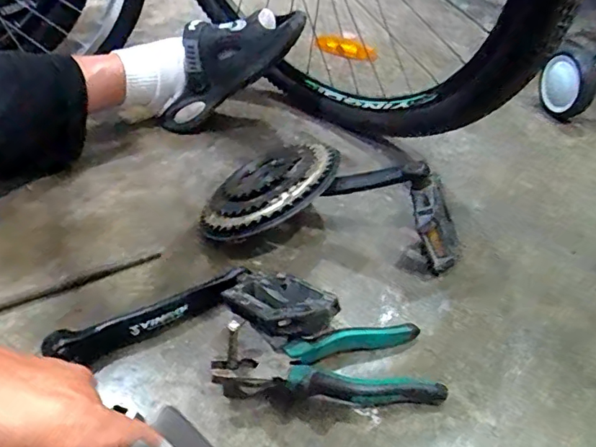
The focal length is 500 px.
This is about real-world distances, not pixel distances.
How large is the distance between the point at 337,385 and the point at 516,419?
0.154 metres

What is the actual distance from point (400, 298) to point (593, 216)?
0.305 metres

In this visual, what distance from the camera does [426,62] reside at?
1.990ft

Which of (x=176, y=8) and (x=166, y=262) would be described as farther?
(x=176, y=8)

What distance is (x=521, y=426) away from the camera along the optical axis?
16.09 inches

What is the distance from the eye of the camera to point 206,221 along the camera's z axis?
553mm

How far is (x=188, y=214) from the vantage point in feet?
1.975

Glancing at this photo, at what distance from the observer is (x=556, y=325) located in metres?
0.492

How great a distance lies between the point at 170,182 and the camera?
646mm

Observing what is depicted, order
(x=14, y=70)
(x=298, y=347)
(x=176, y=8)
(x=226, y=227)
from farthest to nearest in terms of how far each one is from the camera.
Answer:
(x=176, y=8)
(x=14, y=70)
(x=226, y=227)
(x=298, y=347)

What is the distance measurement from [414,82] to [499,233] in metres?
0.217

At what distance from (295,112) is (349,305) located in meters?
0.423

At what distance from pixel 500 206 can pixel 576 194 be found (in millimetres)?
113

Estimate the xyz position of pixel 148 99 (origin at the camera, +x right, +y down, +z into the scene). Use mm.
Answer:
(-215, -179, 716)

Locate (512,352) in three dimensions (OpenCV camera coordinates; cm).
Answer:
(20.1, 12.0, 46.5)

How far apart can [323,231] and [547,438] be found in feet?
1.004

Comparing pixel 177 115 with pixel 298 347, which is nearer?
pixel 298 347

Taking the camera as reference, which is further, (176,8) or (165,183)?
(176,8)

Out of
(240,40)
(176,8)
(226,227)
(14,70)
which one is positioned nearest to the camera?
(226,227)

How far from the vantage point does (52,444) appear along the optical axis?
22.5cm

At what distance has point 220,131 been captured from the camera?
760mm

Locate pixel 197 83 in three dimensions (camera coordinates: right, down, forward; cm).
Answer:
(-14.7, -20.3, 72.3)

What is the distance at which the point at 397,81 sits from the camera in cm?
65.8
